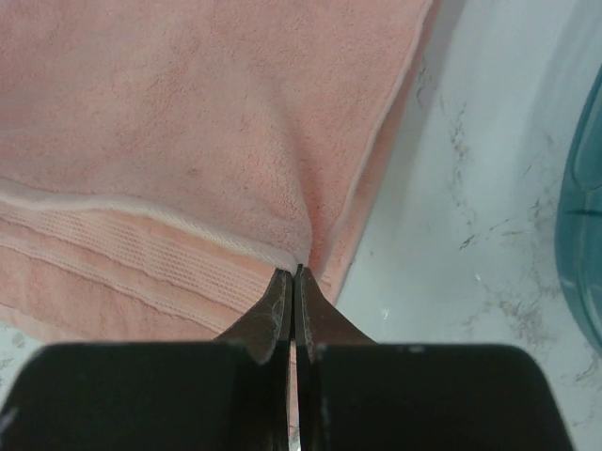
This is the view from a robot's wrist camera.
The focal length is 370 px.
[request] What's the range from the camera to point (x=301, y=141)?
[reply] 8.7 inches
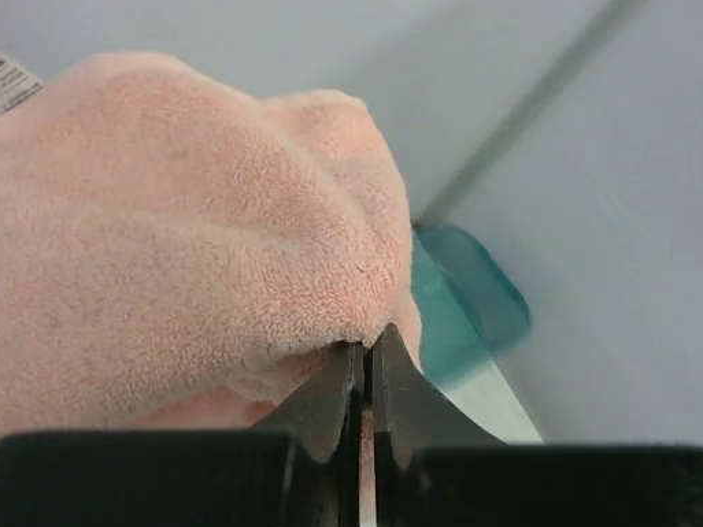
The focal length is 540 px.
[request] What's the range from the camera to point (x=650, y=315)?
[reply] 32.0 inches
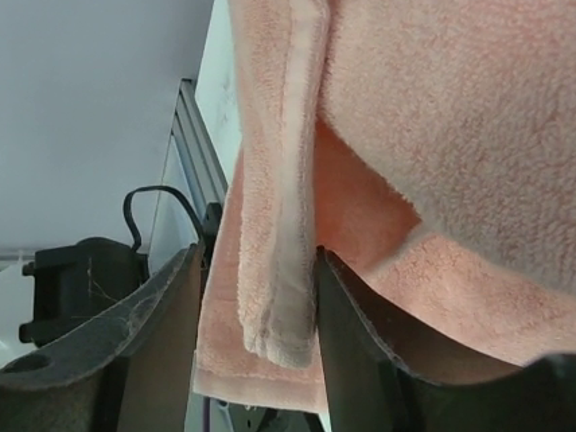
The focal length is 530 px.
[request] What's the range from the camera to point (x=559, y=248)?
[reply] 3.4 inches
